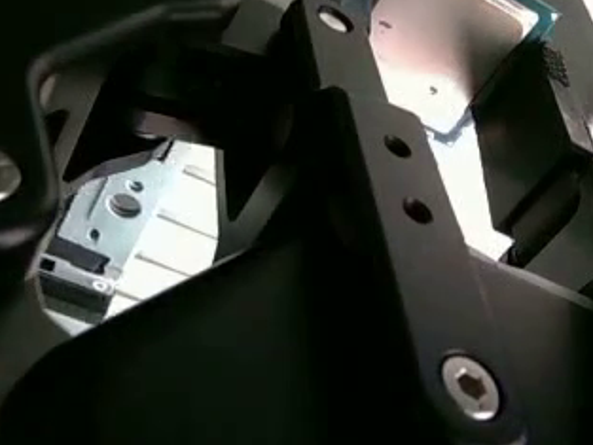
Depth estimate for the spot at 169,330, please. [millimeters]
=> About 69 millimeters.
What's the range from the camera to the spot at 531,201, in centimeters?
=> About 13.4 centimeters.
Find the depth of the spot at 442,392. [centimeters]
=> About 6.5 centimeters.
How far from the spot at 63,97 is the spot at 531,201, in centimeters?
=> About 8.3 centimeters.
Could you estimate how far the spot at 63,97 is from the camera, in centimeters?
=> About 9.1 centimeters.
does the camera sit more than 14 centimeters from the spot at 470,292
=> No.
